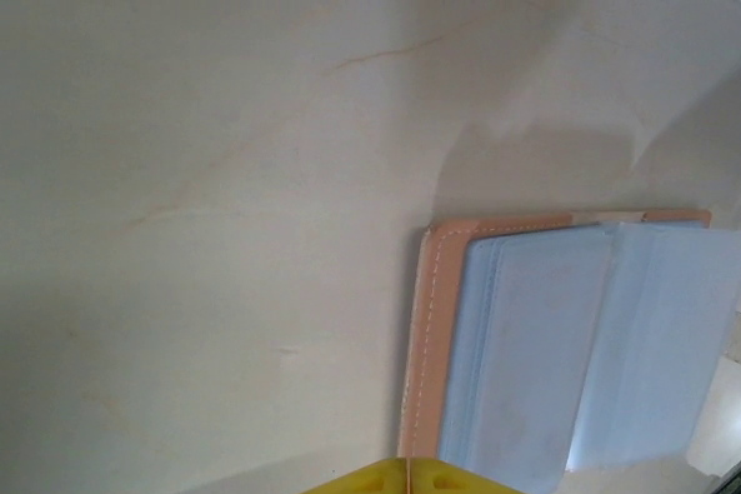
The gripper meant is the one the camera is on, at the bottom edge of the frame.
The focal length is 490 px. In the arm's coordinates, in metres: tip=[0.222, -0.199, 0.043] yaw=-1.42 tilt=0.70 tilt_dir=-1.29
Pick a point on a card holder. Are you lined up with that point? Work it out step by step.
Card holder: at (550, 350)
Spot straight below the gripper: (330, 418)
Error right in the picture ≈ 0.069 m
Error up in the picture ≈ -0.001 m
Picture right, in the arm's axes = (cos(yaw), sin(yaw)) = (cos(-1.42), sin(-1.42)) = (0.150, -0.989)
Picture up, in the arm's axes = (-sin(yaw), cos(yaw)) = (0.989, 0.150)
Move = error right · picture right + error up · picture up = 0.069 · (0.150, -0.989) + (-0.001) · (0.989, 0.150) = (0.009, -0.068) m
Goal = tip + move = (0.222, -0.199) + (0.009, -0.068) = (0.231, -0.267) m
Distance to move = √(0.009² + (-0.068)²) = 0.069 m
Lined up (within 0.02 m)? 0.069 ≥ 0.02, so no
